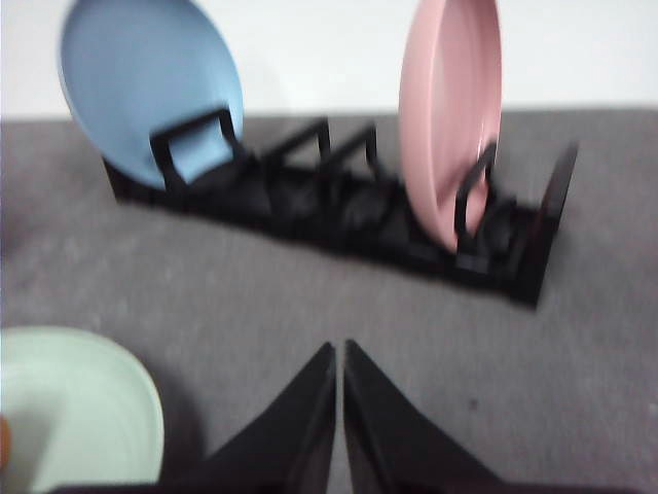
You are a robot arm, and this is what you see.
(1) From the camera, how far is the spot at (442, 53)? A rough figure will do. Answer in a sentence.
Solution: From the lens, the spot at (442, 53) is about 0.33 m away.
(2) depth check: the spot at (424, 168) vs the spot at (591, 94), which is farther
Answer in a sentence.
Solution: Out of the spot at (424, 168) and the spot at (591, 94), the one further from the camera is the spot at (591, 94).
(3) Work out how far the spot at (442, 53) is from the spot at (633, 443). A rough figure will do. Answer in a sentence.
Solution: Going straight from the spot at (442, 53) to the spot at (633, 443) covers 0.27 m.
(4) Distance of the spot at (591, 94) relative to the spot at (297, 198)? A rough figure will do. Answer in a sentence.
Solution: The real-world distance between the spot at (297, 198) and the spot at (591, 94) is approximately 0.52 m.
